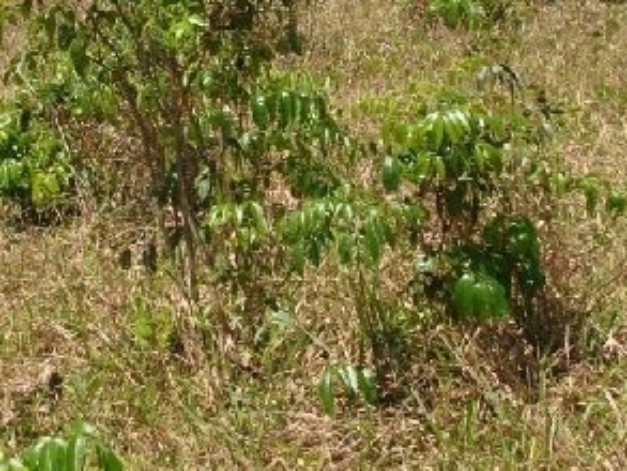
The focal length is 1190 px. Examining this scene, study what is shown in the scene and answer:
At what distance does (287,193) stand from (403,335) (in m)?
1.21

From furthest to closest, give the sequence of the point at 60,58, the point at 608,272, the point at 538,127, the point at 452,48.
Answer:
the point at 452,48, the point at 60,58, the point at 608,272, the point at 538,127

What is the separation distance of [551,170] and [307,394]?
967 millimetres

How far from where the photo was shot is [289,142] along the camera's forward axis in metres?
3.48

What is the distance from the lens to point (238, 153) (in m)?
3.53

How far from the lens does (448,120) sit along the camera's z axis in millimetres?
2961

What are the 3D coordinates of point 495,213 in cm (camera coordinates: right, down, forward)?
(53, -7, 366)

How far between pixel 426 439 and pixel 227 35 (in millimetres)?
1315

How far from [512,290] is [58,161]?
2090mm

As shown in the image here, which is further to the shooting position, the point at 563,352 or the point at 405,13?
the point at 405,13

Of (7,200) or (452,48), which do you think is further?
(452,48)

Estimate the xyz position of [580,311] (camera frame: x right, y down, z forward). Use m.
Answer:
(0.75, 0.21, 3.56)

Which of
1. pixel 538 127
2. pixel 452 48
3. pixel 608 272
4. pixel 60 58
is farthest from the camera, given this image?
pixel 452 48

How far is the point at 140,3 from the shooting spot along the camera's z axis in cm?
348

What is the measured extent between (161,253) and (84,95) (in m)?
0.58

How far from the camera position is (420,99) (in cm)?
314

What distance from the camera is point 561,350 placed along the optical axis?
11.3 feet

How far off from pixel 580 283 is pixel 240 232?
3.37 ft

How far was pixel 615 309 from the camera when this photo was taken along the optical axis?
11.8ft

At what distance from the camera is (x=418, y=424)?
3.18 metres

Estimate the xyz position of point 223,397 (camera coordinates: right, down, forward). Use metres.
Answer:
(-0.25, 0.44, 3.30)

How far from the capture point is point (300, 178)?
3479 mm

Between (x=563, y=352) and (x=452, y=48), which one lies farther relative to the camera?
(x=452, y=48)
